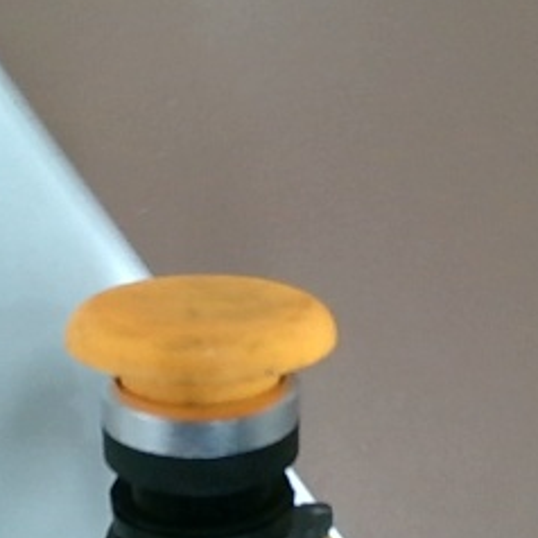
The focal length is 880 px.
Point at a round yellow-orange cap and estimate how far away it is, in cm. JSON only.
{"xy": [186, 342], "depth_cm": 12.1}
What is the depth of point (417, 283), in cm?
49.0
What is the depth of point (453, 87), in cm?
50.4
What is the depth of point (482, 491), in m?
0.481
